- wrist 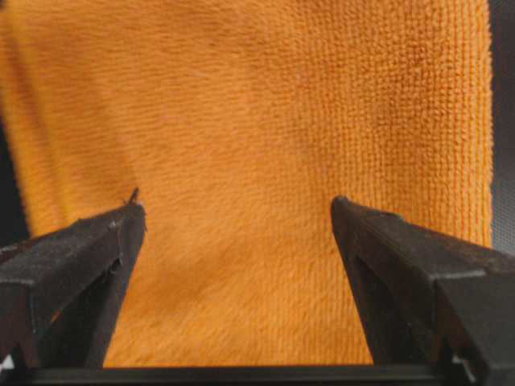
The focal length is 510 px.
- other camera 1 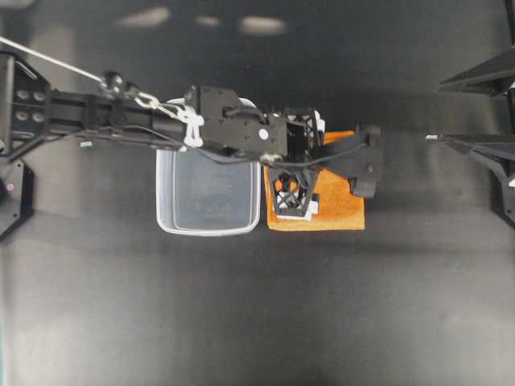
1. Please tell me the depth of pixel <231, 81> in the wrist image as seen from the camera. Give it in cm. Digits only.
19.1
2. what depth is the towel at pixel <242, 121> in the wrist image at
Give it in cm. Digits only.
19.5
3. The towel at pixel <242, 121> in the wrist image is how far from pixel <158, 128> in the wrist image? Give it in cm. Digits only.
3.2
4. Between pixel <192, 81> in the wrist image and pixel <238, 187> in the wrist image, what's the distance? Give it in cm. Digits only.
4.4
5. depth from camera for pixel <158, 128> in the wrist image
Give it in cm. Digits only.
19.5
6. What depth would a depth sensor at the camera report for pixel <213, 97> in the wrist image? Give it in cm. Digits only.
19.2
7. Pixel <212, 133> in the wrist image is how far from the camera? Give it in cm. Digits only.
19.6
